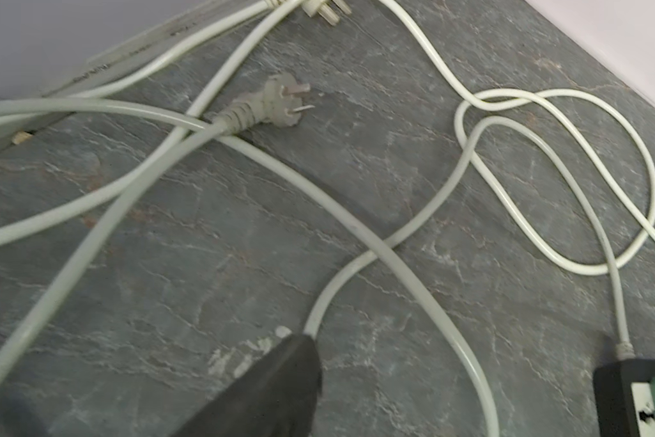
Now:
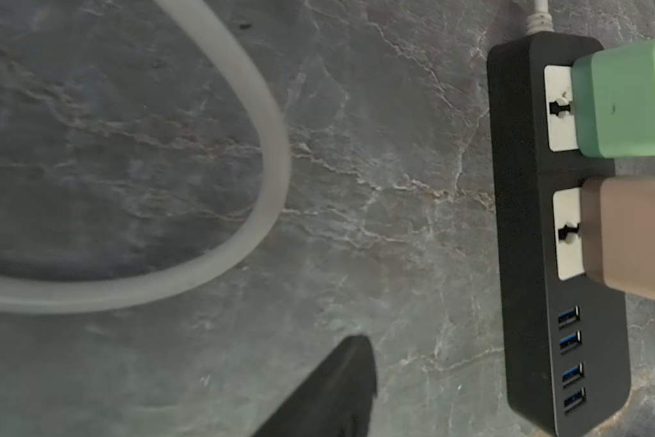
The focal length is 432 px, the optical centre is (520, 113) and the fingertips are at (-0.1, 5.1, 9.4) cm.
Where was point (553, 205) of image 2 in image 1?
out of view
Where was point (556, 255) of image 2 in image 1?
out of view
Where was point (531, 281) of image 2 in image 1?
out of view
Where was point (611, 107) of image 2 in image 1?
out of view
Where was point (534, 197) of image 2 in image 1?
out of view
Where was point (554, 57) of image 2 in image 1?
[637, 376]
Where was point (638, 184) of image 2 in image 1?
out of view
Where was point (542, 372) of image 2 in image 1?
out of view
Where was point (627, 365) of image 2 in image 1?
out of view
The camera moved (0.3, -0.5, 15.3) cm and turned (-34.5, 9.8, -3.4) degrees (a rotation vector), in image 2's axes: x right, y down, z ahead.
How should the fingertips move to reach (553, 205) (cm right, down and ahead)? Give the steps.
In image 1: out of view, so can't triangulate
Depth by eye ≈ 18.1 cm
Right of the camera ≈ 1.4 cm
Down from the camera ≈ 3.6 cm
From the fingertips = (right, down, depth) − fingertips = (1.4, 3.6, 18.1) − (-0.1, 5.1, 9.4) = (1.5, -1.5, 8.7) cm
Between the fingers? no
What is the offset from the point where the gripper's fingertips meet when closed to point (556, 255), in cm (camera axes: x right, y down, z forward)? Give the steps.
In image 1: out of view, so can't triangulate
Depth by eye ≈ 18.0 cm
Right of the camera ≈ 1.5 cm
Down from the camera ≈ 5.5 cm
From the fingertips = (right, down, depth) − fingertips = (1.5, 5.5, 18.0) − (-0.1, 5.1, 9.4) = (1.6, 0.4, 8.6) cm
Between the fingers? no
